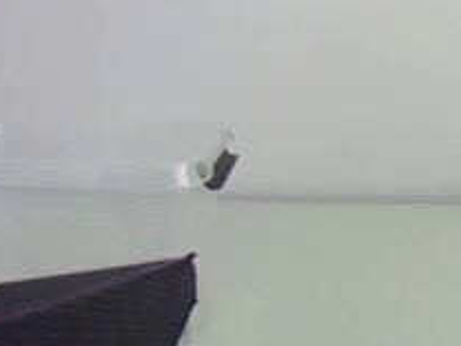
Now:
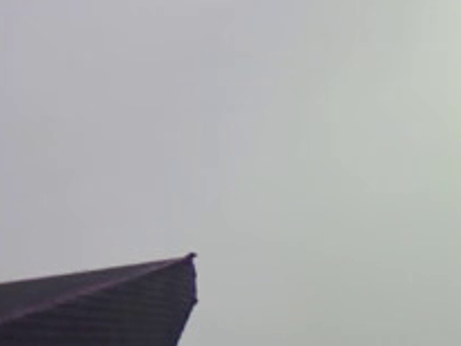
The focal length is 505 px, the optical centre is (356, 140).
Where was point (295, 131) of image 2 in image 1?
out of view
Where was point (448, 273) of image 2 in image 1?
out of view
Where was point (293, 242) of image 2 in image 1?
[321, 26]
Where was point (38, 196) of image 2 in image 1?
[56, 0]
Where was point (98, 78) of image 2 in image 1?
out of view
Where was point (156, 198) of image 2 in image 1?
out of view
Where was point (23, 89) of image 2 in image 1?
out of view
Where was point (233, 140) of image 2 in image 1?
out of view
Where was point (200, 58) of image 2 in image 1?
out of view
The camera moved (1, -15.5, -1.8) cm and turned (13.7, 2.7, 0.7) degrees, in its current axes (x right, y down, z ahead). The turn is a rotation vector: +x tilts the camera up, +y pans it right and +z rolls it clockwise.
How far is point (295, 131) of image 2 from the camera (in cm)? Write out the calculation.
Same point in image 1: out of view, so can't triangulate
Depth by eye ≈ 81.3 cm
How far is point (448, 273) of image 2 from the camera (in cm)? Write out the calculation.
Same point in image 1: out of view, so can't triangulate
Depth by eye ≈ 82.7 cm
